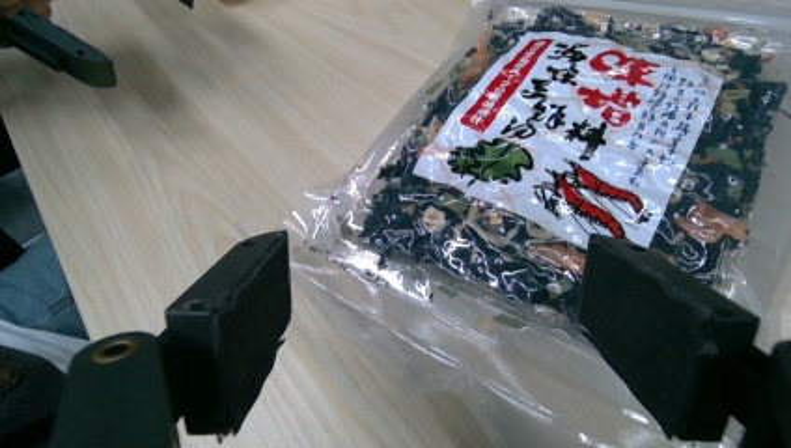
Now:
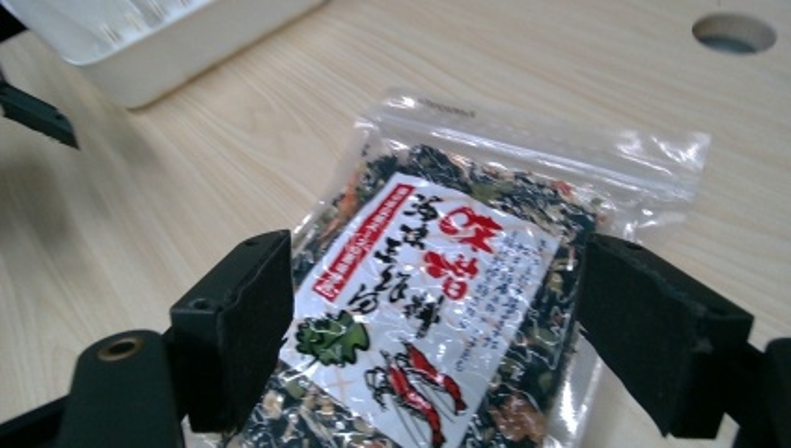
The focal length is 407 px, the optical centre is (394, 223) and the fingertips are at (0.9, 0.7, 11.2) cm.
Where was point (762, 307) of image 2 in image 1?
out of view
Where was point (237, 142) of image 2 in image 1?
[344, 24]
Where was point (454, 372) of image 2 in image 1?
[630, 186]
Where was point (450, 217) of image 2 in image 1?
[599, 58]
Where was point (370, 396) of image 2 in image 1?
[541, 207]
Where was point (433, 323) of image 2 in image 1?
[600, 145]
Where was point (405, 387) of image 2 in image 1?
[578, 199]
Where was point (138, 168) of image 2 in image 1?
[243, 49]
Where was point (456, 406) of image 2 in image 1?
[637, 214]
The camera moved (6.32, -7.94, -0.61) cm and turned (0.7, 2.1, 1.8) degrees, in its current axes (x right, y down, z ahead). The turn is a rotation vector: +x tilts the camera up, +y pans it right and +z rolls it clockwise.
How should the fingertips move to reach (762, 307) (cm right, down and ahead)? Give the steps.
Match in image 1: out of view, so can't triangulate
Depth by eye ≈ 18.0 cm
Right of the camera ≈ 16.4 cm
Down from the camera ≈ 3.8 cm
Offset = (right, down, depth) - fingertips = (16.4, 3.8, 18.0) - (0.9, 0.7, 11.2) = (15.5, 3.1, 6.8) cm
Between the fingers? no
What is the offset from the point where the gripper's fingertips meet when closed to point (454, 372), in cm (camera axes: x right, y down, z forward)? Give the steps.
Match in image 1: (630, 186)
Lens distortion: small
Without the rotation = (630, 186) rotated by (-0.7, -2.1, -1.8) degrees = (609, 185)
Disparity in y = 185 - 372 = -187 px
Pixels from centre = 185 - 223 = -38 px
Depth = (focal length × move down - pixels from centre × move ahead) / disparity = (407 × (-7.94) - (-38) × (-0.61)) / (-187) = (-3231.58 - 23.18) / (-187) = -3254.76 / (-187) = 17.4 cm
Right of the camera = (x - centre x) × depth / focal length = (454 - 394) × 17.4 / 407 = 2.6 cm
Down from the camera = (y - centre y) × depth / focal length = (372 - 223) × 17.4 / 407 = 6.4 cm
Offset = (right, down, depth) - fingertips = (2.6, 6.4, 17.4) - (0.9, 0.7, 11.2) = (1.7, 5.7, 6.2) cm
Between the fingers? no
